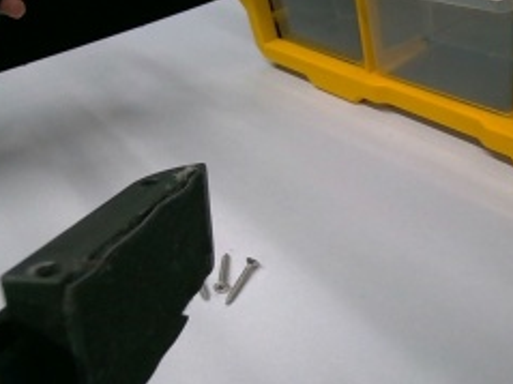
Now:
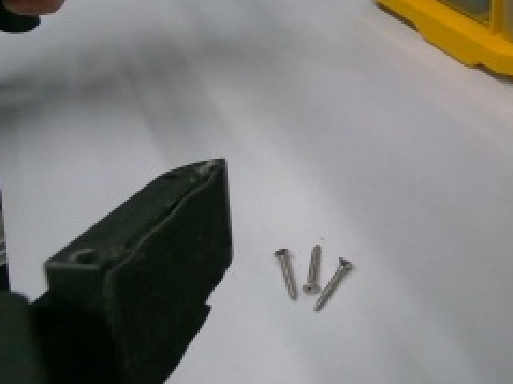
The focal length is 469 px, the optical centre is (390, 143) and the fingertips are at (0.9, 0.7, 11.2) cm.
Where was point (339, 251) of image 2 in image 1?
[247, 255]
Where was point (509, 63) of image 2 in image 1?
[384, 92]
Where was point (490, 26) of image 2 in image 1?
[366, 66]
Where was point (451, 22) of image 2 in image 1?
[335, 68]
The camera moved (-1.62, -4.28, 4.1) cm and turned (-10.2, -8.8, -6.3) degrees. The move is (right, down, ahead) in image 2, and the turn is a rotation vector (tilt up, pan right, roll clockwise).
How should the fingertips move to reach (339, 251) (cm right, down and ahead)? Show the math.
Same point in image 1: (247, 255)
Lens distortion: small
Corrected for the turn = (247, 255) rotated by (10.2, 8.8, 6.3) degrees = (319, 156)
Disparity in y = 156 - 251 = -95 px
Pixels from centre = 156 - 143 = 13 px
Depth = (focal length * move down - pixels from centre * move ahead) / disparity = (469 * (-4.28) - 13 * 4.1) / (-95) = (-2007.32 - 53.3) / (-95) = -2060.62 / (-95) = 21.7 cm
Right of the camera = (x - centre x) * depth / focal length = (339 - 390) * 21.7 / 469 = -2.4 cm
Down from the camera = (y - centre y) * depth / focal length = (251 - 143) * 21.7 / 469 = 5.0 cm
Offset = (right, down, depth) - fingertips = (-2.4, 5.0, 21.7) - (0.9, 0.7, 11.2) = (-3.3, 4.3, 10.5) cm
Between the fingers? no
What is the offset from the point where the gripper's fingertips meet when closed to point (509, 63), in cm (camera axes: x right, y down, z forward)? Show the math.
Same point in image 1: (384, 92)
Lens distortion: small
Corrected for the turn = (384, 92) rotated by (10.2, 8.8, 6.3) degrees = (468, 8)
Disparity in y = 8 - 63 = -55 px
Pixels from centre = 8 - 143 = -135 px
Depth = (focal length * move down - pixels from centre * move ahead) / disparity = (469 * (-4.28) - (-135) * 4.1) / (-55) = (-2007.32 - (-553.5)) / (-55) = -1453.82 / (-55) = 26.4 cm
Right of the camera = (x - centre x) * depth / focal length = (509 - 390) * 26.4 / 469 = 6.7 cm
Down from the camera = (y - centre y) * depth / focal length = (63 - 143) * 26.4 / 469 = -4.5 cm
Offset = (right, down, depth) - fingertips = (6.7, -4.5, 26.4) - (0.9, 0.7, 11.2) = (5.8, -5.2, 15.2) cm
Between the fingers? no
